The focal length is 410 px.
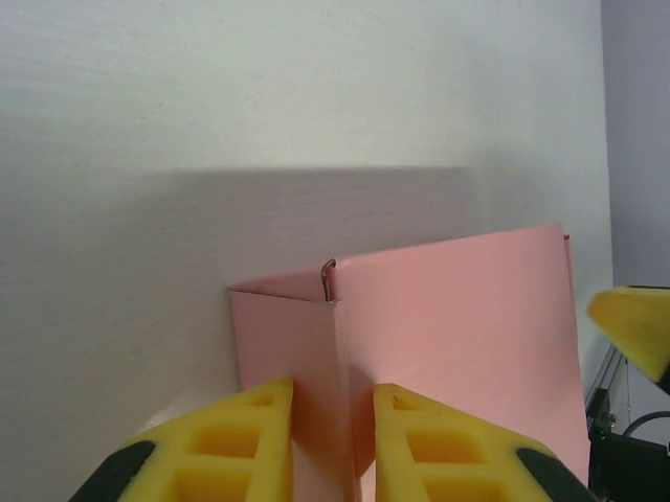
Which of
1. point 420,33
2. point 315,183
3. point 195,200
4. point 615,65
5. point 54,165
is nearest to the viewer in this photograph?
point 54,165

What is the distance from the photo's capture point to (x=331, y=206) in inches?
5.42

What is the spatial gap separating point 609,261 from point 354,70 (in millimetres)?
538

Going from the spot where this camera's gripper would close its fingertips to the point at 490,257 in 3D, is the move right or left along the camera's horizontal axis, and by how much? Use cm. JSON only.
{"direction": "right", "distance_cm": 4.6}

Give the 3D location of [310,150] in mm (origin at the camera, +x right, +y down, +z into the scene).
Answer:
(-7, -32, 131)

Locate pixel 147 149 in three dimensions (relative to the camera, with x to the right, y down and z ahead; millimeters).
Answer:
(-42, -23, 92)

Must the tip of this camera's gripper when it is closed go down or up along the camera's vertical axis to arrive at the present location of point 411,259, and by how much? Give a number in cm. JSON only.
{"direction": "up", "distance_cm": 3.2}

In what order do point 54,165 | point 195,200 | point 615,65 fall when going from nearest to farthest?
point 54,165
point 195,200
point 615,65

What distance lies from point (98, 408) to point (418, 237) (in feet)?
0.436

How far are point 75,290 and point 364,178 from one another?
0.330ft

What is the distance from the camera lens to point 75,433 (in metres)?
0.082

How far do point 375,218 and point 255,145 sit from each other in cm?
5.8

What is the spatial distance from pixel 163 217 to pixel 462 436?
7.7cm

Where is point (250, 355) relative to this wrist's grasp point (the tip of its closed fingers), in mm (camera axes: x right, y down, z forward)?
(-22, -9, 8)

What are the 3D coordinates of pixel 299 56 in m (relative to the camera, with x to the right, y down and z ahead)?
(-0.010, -0.061, 0.128)

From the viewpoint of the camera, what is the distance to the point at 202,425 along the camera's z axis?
7.1 cm

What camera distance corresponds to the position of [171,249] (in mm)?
96

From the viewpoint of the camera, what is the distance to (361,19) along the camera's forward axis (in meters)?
0.150

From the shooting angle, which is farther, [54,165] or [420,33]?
[420,33]

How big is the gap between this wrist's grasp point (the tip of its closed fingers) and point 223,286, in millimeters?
42

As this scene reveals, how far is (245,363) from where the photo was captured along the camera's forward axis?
10.4 centimetres

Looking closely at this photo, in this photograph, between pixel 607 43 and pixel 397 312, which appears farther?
pixel 607 43

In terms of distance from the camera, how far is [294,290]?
86mm

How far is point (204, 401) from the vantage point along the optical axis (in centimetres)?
10.3

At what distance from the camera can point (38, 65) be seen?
77 millimetres

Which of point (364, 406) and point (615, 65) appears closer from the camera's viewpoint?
point (364, 406)

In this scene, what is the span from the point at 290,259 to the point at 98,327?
0.181ft
